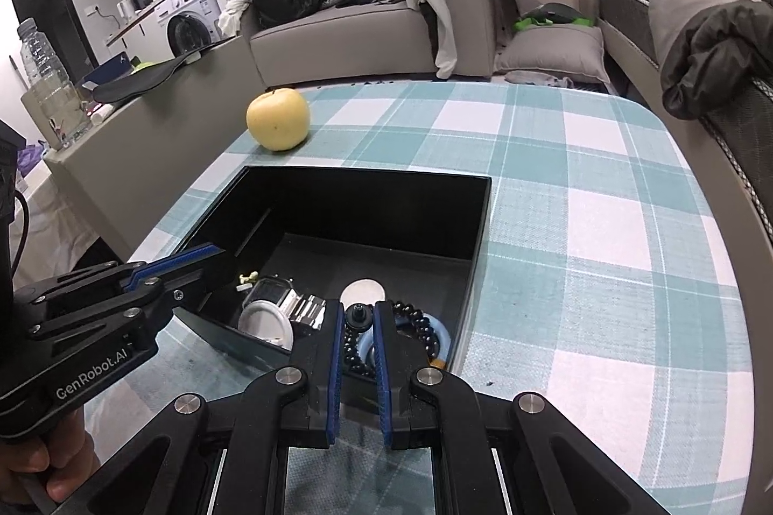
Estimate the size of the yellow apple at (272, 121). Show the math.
Physical size ≈ 7.2 cm
Edge pixels: (248, 129), (309, 111)
Size in pixels = √((309 - 248)² + (129 - 111)²) = 64 px
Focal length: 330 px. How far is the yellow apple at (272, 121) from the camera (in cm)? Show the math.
Depth = focal length × physical size / size in pixels = 330 × 7.2 / 64 = 37.1 cm
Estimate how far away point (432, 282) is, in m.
0.210
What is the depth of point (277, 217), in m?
0.262
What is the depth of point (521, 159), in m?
0.279
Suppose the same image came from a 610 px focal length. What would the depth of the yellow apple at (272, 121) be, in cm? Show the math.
Depth = focal length × physical size / size in pixels = 610 × 7.2 / 64 = 68.6 cm
